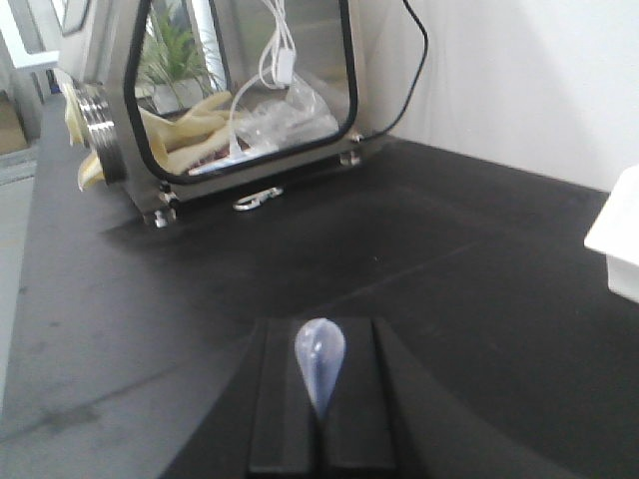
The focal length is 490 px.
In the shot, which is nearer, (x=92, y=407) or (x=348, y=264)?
(x=92, y=407)

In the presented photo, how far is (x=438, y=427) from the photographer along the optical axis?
74 millimetres

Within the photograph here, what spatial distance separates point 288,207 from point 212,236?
14.6 cm

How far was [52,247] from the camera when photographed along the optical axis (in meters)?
0.792

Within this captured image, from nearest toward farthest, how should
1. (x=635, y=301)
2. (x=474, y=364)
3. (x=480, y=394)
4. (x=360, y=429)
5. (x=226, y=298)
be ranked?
(x=360, y=429) < (x=480, y=394) < (x=474, y=364) < (x=635, y=301) < (x=226, y=298)

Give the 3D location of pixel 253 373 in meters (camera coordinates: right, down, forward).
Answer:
(-0.012, 0.028, 0.093)

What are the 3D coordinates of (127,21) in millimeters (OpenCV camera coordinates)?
(-267, -281, 691)

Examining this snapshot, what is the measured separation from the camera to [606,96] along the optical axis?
0.659 metres

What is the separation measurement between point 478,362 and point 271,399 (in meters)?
0.386

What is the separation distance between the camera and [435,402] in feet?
0.268

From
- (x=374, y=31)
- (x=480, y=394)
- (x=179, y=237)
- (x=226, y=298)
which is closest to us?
(x=480, y=394)

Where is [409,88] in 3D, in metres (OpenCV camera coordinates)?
(0.183, -0.275, 1.006)

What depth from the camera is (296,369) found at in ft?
0.308

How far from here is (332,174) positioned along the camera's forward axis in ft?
3.201

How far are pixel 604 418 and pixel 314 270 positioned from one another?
1.138 feet

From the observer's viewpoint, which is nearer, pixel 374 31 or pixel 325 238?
pixel 325 238

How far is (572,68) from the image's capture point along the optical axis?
2.268 feet

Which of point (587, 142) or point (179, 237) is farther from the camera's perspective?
point (179, 237)

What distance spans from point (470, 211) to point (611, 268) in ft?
0.927

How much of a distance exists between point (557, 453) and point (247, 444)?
0.341 meters

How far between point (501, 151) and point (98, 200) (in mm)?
779

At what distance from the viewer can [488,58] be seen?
820mm

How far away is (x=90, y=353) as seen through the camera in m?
0.514
